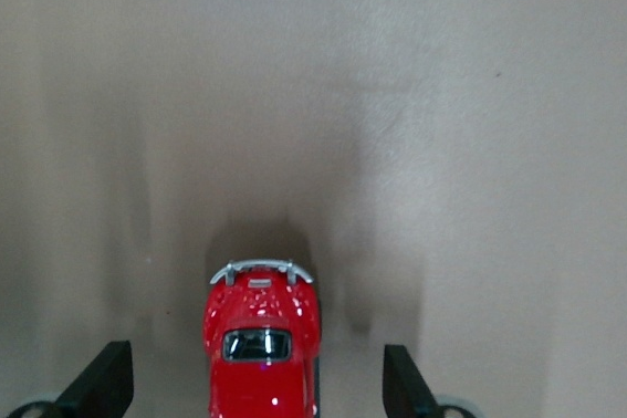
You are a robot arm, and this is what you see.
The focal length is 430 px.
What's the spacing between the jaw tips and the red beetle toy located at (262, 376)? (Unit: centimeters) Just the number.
2.2
